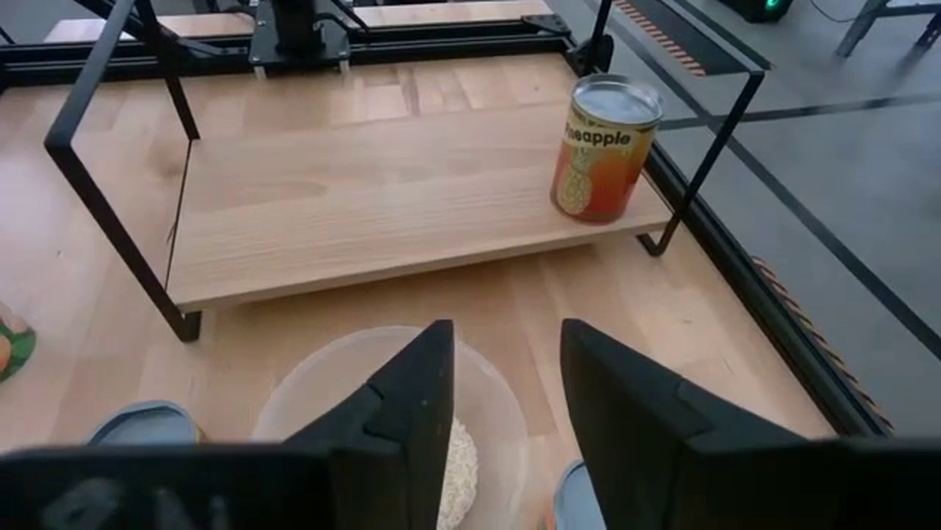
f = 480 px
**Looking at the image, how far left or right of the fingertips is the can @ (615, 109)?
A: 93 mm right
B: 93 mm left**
A

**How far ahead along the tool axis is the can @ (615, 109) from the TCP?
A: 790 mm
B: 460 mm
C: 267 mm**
C

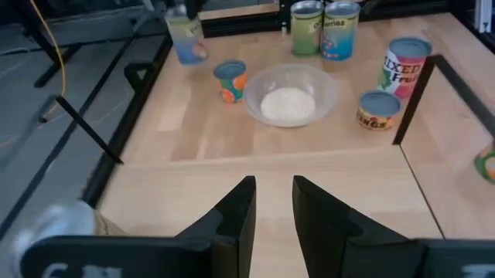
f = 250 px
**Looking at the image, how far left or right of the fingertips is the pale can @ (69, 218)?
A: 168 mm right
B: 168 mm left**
B

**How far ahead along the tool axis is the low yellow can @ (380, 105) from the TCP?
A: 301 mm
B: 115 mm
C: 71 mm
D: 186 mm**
A

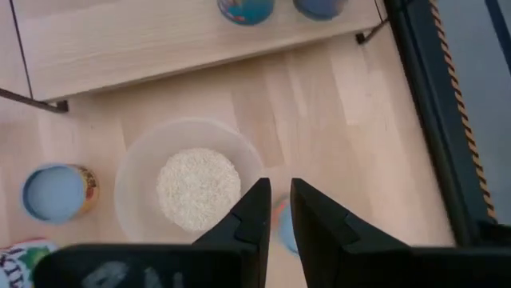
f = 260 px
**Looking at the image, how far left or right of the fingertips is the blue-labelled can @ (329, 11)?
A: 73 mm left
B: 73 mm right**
B

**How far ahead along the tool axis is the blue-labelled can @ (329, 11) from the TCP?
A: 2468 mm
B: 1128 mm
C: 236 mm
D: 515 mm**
C

